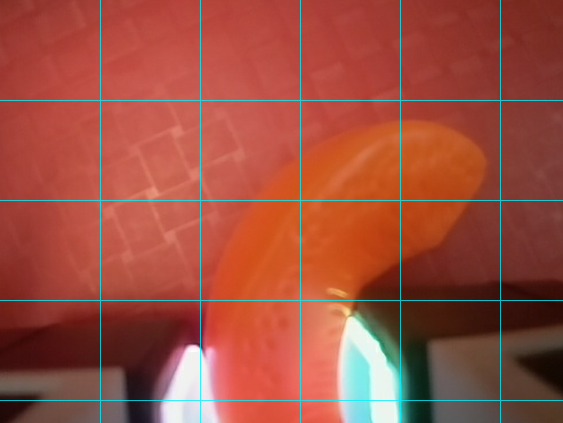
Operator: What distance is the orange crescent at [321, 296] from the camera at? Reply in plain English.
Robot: The orange crescent at [321, 296] sits 62 mm from the camera.
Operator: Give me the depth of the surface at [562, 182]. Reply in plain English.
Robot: From the viewpoint of this photo, the surface at [562, 182] is 71 mm away.
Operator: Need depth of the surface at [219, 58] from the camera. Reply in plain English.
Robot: Relative to the camera, the surface at [219, 58] sits at a depth of 69 mm.
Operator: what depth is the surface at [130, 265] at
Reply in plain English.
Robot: The estimated depth of the surface at [130, 265] from the camera is 66 mm.
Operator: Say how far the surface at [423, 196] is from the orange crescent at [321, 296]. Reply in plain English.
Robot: The straight-line distance between the surface at [423, 196] and the orange crescent at [321, 296] is 25 mm.
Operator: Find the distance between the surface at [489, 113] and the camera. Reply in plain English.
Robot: The picture puts the surface at [489, 113] at a depth of 71 mm.
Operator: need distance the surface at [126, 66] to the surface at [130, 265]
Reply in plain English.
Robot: From the surface at [126, 66] to the surface at [130, 265] it is 36 mm.
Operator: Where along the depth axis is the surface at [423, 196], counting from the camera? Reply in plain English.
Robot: From where the picture was taken, the surface at [423, 196] is about 65 mm away.
